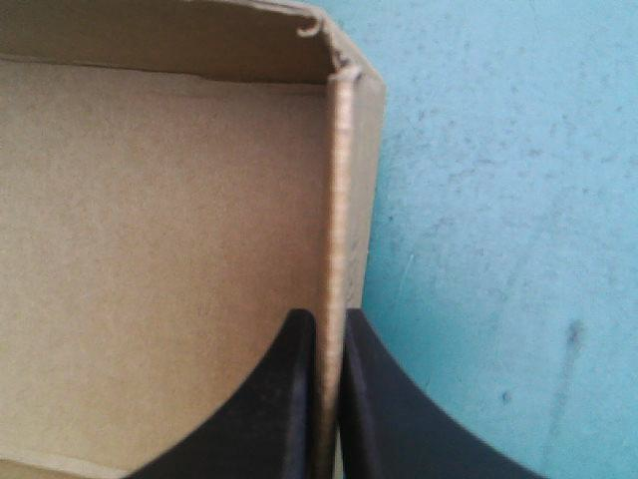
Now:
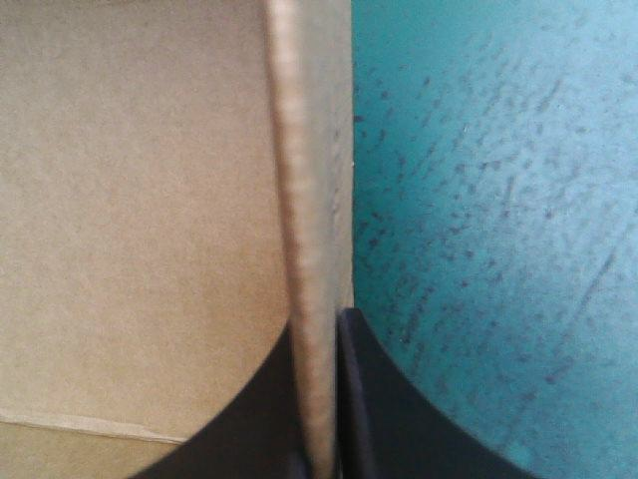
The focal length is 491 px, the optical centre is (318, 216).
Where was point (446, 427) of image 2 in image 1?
on the gripper
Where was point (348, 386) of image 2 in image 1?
on the gripper
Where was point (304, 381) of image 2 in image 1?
on the gripper
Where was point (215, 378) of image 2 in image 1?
out of view
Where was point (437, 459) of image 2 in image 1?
on the gripper
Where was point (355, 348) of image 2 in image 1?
on the gripper
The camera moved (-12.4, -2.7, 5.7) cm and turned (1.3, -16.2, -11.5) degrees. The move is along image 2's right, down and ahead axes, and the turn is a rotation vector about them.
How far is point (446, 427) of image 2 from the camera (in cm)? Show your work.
In image 1: it moves with the camera, so can't triangulate
Depth ≈ 7.2 cm
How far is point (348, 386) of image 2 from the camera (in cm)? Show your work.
In image 1: it moves with the camera, so can't triangulate
Depth ≈ 8.6 cm
